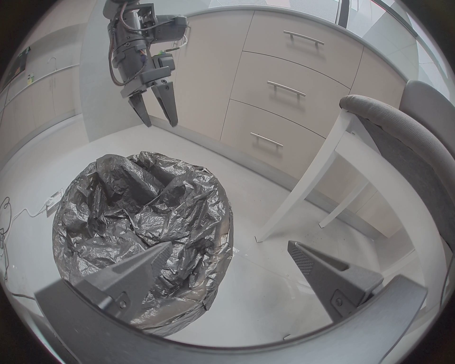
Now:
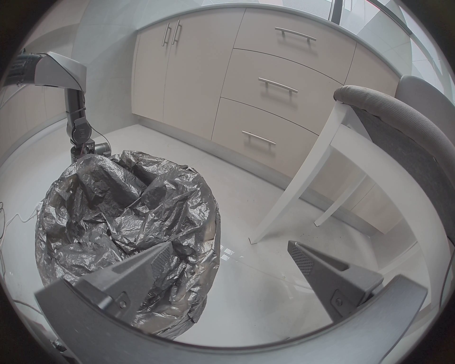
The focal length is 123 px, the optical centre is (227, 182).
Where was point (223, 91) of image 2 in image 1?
[232, 93]
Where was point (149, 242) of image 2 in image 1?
[172, 236]
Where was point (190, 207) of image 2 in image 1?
[209, 205]
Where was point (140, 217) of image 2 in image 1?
[158, 213]
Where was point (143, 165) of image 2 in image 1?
[161, 166]
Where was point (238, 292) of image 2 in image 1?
[244, 288]
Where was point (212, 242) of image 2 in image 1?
[227, 236]
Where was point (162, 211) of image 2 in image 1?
[184, 208]
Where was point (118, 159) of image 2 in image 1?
[136, 159]
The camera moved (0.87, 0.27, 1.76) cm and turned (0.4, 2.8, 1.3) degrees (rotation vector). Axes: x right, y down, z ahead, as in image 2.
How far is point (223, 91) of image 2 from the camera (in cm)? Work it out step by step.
Same point in image 1: (232, 93)
Lens distortion: too large to triangulate
Estimated depth ~ 46.2 cm
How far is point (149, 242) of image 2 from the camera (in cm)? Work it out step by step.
Same point in image 1: (172, 236)
Lens distortion: too large to triangulate
Estimated depth ~ 9.4 cm
